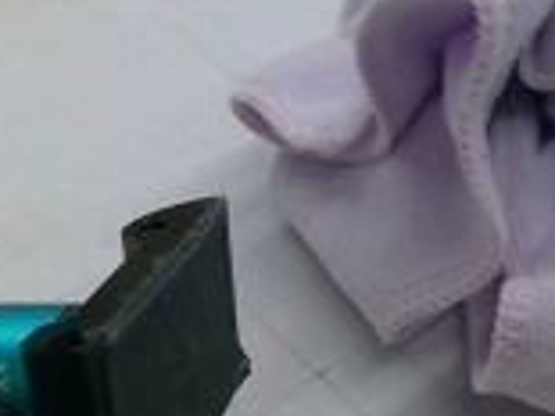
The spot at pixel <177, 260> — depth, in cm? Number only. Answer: 8.6
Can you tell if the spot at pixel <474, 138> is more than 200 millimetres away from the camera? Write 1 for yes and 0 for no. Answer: 0
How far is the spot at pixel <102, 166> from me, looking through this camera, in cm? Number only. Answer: 23.7
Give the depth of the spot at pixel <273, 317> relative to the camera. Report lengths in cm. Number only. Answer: 18.9
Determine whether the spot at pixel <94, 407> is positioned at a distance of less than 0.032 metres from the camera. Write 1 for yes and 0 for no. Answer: 0
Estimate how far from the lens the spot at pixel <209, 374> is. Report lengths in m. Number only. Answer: 0.091
